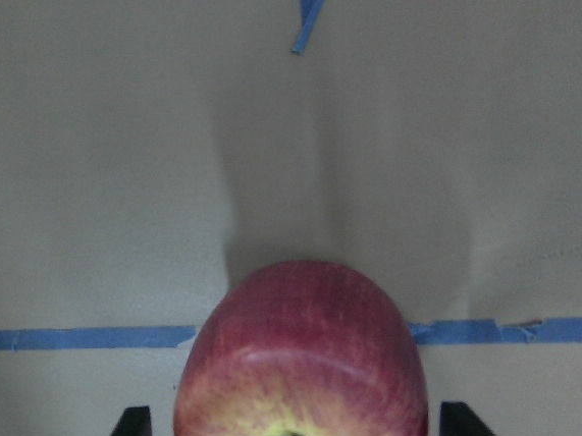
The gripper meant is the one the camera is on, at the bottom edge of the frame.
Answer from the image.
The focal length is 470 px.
Query: From the end effector's own viewpoint, up or down to point at the maroon apple?
Result: The answer is up.
